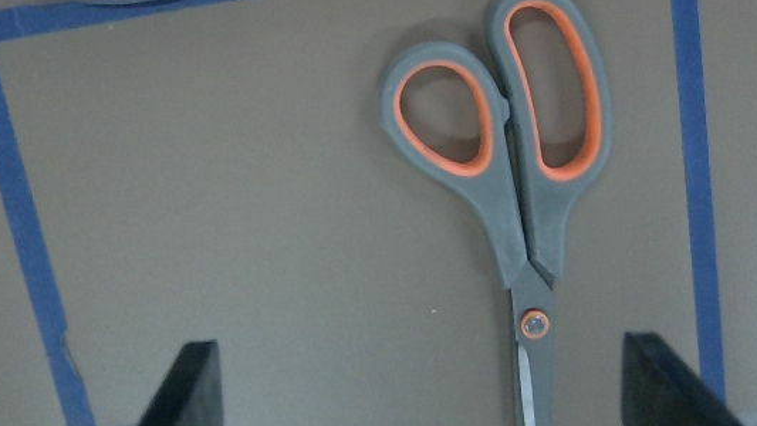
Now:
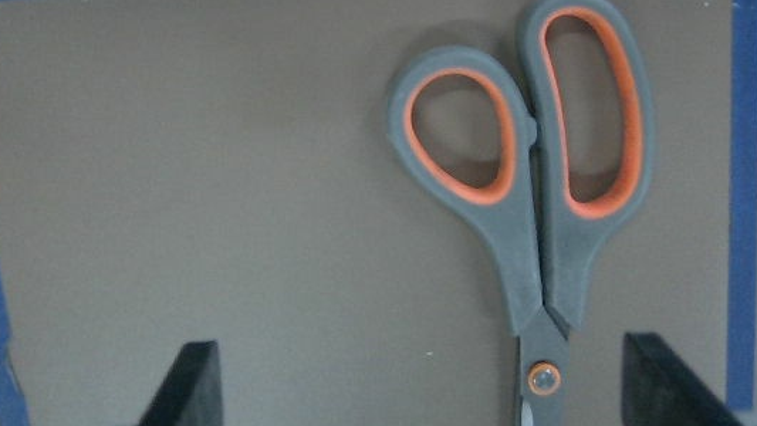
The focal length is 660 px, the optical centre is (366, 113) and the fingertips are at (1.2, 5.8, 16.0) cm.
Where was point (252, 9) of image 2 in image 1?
[254, 24]
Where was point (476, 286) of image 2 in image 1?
[469, 249]
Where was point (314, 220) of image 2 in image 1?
[324, 203]
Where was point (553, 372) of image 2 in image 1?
[542, 318]
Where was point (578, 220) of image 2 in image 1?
[552, 183]
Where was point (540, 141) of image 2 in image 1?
[513, 117]
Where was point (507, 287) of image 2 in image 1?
[496, 246]
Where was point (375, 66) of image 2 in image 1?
[365, 64]
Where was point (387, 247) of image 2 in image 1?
[389, 221]
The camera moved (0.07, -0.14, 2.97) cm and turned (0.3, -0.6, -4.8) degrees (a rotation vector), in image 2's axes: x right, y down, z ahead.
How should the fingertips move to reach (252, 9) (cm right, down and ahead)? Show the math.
Match in image 1: (254, 24)
Lens distortion: small
Without the rotation = (254, 24) rotated by (-0.3, 0.6, 4.8) degrees = (269, 19)
Parallax in x = 269 - 252 = 17 px
Pixels from centre = 269 - 366 = -97 px
Depth = (focal length * move right - pixels from centre * move ahead) / parallax = (660 * 0.07 - (-97) * 2.97) / 17 = (46.2 - (-288.09)) / 17 = 334.29 / 17 = 19.7 cm
Right of the camera = (x - centre x) * depth / focal length = (252 - 366) * 19.7 / 660 = -3.4 cm
Down from the camera = (y - centre y) * depth / focal length = (9 - 113) * 19.7 / 660 = -3.1 cm
From the fingertips = (right, down, depth) - fingertips = (-3.4, -3.1, 19.7) - (1.2, 5.8, 16.0) = (-4.6, -8.9, 3.7) cm
Is that point where the fingertips would close? no
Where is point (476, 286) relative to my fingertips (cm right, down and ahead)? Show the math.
Match in image 1: (469, 249)
Lens distortion: small
Without the rotation = (469, 249) rotated by (-0.3, 0.6, 4.8) degrees = (464, 261)
Parallax in y = 261 - 286 = -25 px
Pixels from centre = 261 - 113 = 148 px
Depth = (focal length * move down - pixels from centre * move ahead) / parallax = (660 * (-0.14) - 148 * 2.97) / (-25) = (-92.4 - 439.56) / (-25) = -531.96 / (-25) = 21.3 cm
Right of the camera = (x - centre x) * depth / focal length = (476 - 366) * 21.3 / 660 = 3.5 cm
Down from the camera = (y - centre y) * depth / focal length = (286 - 113) * 21.3 / 660 = 5.6 cm
From the fingertips = (right, down, depth) - fingertips = (3.5, 5.6, 21.3) - (1.2, 5.8, 16.0) = (2.3, -0.2, 5.3) cm
Is that point where the fingertips would close? no
